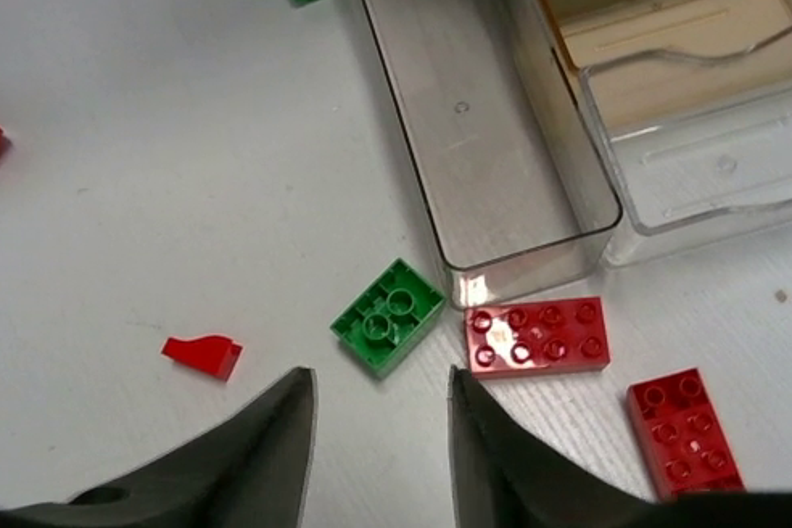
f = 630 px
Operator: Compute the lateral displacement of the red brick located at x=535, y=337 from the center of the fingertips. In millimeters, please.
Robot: Roughly 64 mm right for the red brick located at x=535, y=337.
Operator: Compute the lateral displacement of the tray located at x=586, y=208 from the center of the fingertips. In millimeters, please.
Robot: Roughly 92 mm right for the tray located at x=586, y=208.
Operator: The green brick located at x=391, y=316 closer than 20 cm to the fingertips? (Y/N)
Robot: Y
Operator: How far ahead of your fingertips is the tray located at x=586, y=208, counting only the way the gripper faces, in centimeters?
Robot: The tray located at x=586, y=208 is 15.0 cm ahead.
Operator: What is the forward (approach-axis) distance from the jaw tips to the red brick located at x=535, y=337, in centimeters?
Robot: 9.4 cm from the fingertips.
